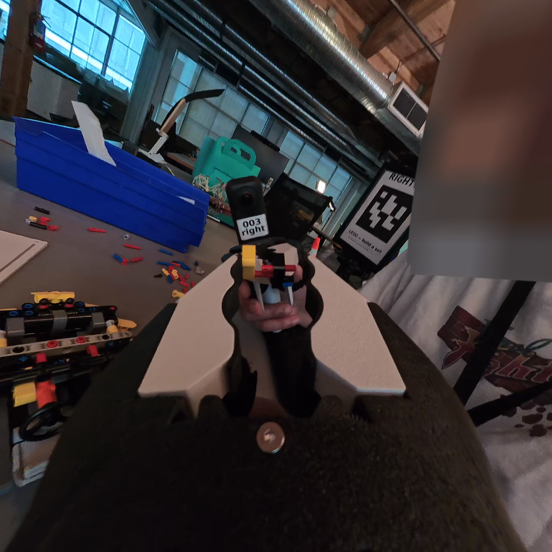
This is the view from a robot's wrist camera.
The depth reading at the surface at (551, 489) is 19.6 cm.
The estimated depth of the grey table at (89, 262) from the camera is 30.2 cm.
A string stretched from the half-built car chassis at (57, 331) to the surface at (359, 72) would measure 406.4 cm.
